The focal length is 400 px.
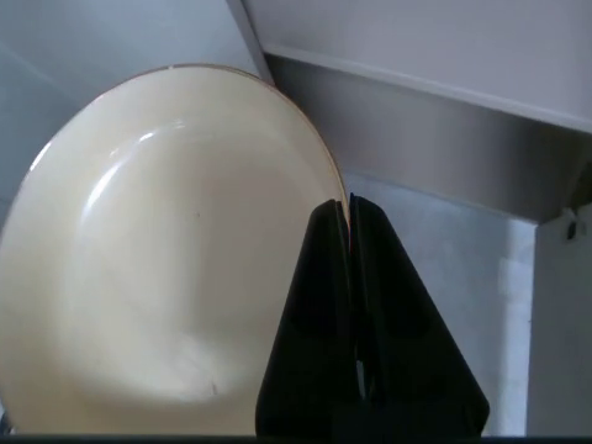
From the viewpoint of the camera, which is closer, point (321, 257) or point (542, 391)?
point (321, 257)

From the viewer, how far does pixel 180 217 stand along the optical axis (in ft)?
0.545

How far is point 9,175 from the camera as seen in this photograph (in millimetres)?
687

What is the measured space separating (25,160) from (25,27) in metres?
0.276

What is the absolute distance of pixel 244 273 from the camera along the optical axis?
15.5cm

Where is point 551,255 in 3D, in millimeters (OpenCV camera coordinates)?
(345, 46, 521)

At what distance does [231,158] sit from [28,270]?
0.289 feet

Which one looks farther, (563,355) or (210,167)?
(563,355)

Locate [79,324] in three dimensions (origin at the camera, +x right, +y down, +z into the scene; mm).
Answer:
(-85, 41, 162)

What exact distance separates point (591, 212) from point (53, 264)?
1.660 ft

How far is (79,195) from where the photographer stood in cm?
16.8

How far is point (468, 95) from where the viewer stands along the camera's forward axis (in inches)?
13.96

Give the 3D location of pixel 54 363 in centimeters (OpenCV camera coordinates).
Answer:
(-9.0, 5.3, 15.4)

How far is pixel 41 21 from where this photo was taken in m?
0.455

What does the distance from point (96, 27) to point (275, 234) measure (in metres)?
0.404

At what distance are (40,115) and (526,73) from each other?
0.739 meters

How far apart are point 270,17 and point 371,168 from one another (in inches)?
12.83

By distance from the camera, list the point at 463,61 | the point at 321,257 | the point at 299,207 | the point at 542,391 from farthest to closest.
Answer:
the point at 542,391 → the point at 463,61 → the point at 299,207 → the point at 321,257

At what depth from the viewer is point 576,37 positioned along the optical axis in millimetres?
333

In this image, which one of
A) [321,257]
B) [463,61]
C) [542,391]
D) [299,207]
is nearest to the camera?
[321,257]

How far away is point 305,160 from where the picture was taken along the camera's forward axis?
13.8 centimetres

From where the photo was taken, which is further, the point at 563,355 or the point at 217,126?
the point at 563,355

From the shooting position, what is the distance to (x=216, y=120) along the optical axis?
6.10 inches
